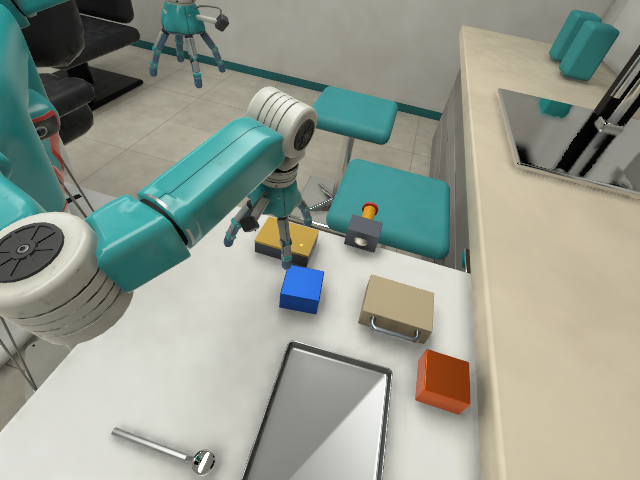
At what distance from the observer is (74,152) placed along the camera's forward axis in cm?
239.9

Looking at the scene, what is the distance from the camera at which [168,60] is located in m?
3.739

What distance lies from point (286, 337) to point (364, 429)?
8.40 inches

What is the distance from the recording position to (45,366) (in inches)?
45.99

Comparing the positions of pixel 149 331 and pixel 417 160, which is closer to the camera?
pixel 149 331

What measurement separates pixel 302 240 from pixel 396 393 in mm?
379

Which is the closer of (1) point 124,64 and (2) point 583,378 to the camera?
(2) point 583,378

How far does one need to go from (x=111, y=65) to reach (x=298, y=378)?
158.10 inches

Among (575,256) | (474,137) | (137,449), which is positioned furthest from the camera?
(474,137)

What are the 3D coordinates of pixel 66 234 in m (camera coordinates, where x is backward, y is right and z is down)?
(-0.288, -0.209, -0.005)

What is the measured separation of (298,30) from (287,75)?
44.3cm

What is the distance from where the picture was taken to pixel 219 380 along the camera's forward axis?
1.997 ft

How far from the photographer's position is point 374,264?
33.51 inches

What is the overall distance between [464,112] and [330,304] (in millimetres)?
1210

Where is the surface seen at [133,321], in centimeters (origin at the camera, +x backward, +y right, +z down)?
(-66.6, -35.6, 15.5)

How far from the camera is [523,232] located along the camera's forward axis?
2.960 feet

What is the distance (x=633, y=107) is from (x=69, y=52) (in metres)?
2.345

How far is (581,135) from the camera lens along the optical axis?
1335mm

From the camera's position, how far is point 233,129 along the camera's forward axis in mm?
385

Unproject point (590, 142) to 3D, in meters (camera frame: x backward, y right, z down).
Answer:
(-1.299, 1.007, -0.363)

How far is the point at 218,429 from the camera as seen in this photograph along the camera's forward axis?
1.820 ft

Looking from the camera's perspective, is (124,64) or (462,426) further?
(124,64)

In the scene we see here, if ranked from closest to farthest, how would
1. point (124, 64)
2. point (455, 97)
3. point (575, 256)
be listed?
point (575, 256)
point (455, 97)
point (124, 64)
